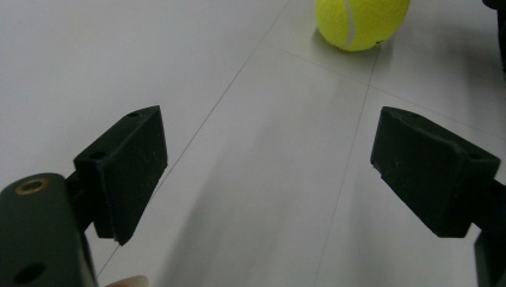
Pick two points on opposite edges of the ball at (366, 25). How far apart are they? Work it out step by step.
True size ≈ 5.8 cm
Edges: (316, 25), (400, 25)
Apparent size = 400 - 316 = 84 px
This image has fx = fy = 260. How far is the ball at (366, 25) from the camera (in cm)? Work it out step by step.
Distance from the camera = focal length · true size / apparent size = 260 · 5.8 / 84 = 18.0 cm
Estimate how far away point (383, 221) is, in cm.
14.4
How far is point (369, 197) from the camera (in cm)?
15.1
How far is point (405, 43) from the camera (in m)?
0.235
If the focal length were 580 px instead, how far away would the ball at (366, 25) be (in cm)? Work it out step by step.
Distance from the camera = focal length · true size / apparent size = 580 · 5.8 / 84 = 40.0 cm
